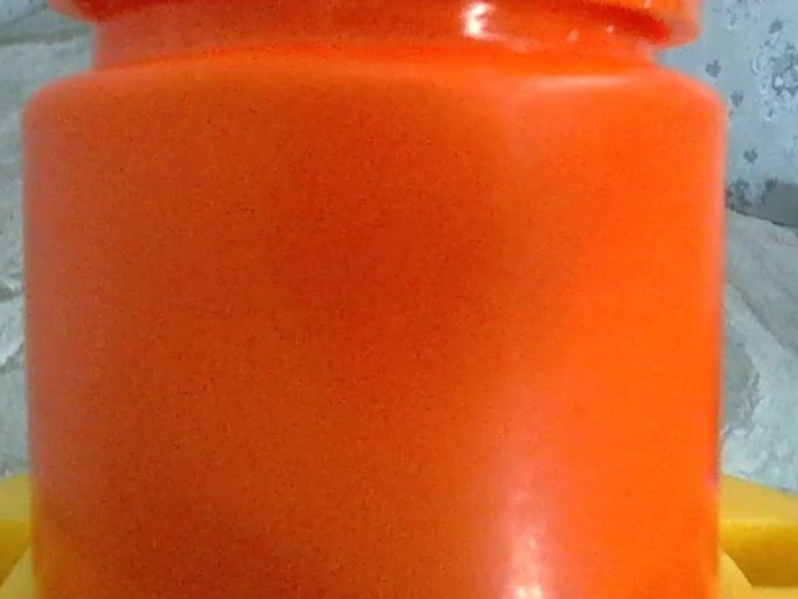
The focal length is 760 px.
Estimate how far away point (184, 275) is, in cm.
4.7
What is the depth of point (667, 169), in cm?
5.1
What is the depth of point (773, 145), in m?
0.639
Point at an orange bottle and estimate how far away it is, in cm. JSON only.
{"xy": [377, 184], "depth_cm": 4.5}
